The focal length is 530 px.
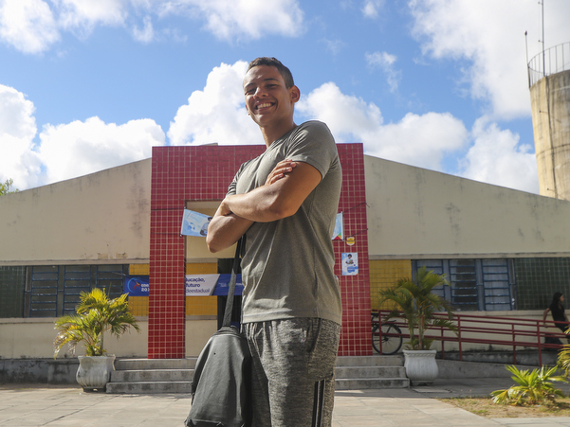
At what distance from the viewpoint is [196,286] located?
424 inches

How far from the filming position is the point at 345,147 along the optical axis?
34.8 ft

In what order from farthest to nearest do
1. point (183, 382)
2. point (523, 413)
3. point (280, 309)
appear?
point (183, 382) > point (523, 413) > point (280, 309)

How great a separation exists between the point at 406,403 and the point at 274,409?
659 centimetres

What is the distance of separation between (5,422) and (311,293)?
19.8ft

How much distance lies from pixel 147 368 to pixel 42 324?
4.02 meters

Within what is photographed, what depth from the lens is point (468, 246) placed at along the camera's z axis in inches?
509

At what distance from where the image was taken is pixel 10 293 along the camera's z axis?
12.4 meters

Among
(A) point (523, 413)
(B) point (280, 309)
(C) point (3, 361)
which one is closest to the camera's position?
(B) point (280, 309)

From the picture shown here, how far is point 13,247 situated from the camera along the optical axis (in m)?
12.6

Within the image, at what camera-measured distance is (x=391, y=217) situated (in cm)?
1310

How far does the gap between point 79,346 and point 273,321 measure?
12.1m

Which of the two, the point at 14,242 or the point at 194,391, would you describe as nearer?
the point at 194,391

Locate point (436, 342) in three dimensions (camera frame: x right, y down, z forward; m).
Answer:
(3.55, 3.01, 12.44)

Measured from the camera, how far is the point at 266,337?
1.48 meters

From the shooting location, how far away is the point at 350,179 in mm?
10591

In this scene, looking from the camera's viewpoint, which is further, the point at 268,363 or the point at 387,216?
the point at 387,216

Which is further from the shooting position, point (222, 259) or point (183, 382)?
point (222, 259)

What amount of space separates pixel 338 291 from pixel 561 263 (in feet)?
43.1

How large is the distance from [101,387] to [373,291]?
21.4 feet

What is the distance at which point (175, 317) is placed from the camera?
395 inches

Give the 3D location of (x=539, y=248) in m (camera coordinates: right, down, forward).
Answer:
(6.17, 0.85, 12.96)

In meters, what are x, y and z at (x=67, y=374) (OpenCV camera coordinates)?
(-4.77, 3.54, 11.58)
